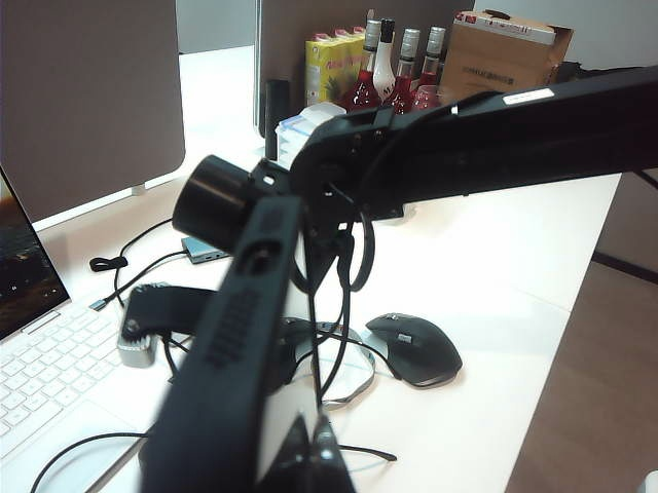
Would you mind estimating how wide the mouse at (416, 347) is? Answer in m. A rough figure will do. -> About 0.10 meters, judging by the image.
